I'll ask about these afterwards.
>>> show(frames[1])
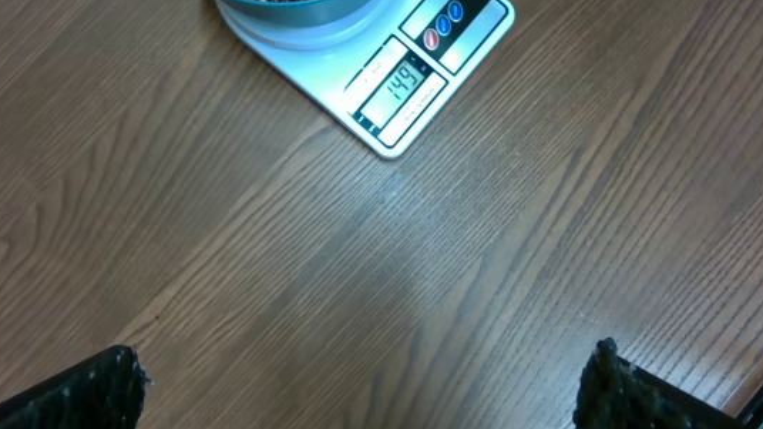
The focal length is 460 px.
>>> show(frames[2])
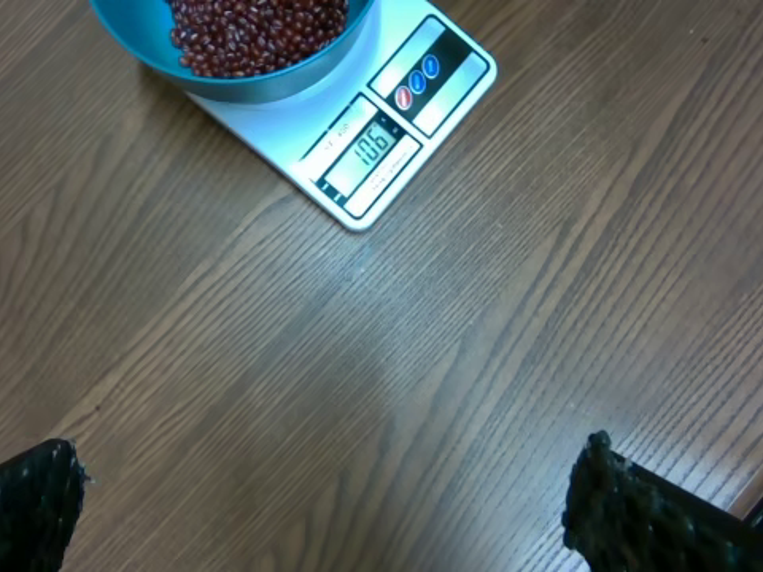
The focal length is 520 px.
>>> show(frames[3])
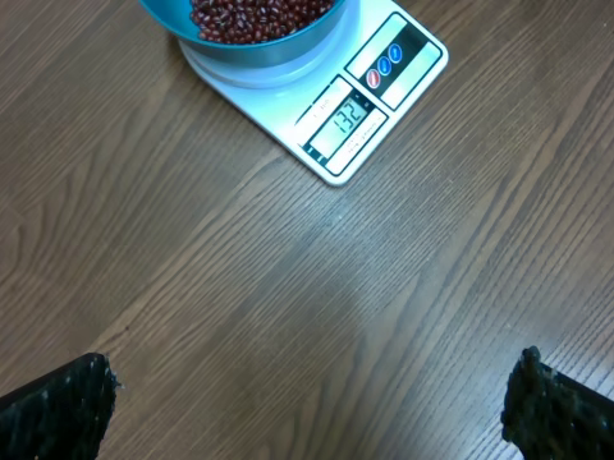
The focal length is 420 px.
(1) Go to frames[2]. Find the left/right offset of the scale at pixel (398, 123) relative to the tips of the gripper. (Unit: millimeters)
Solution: right by 43
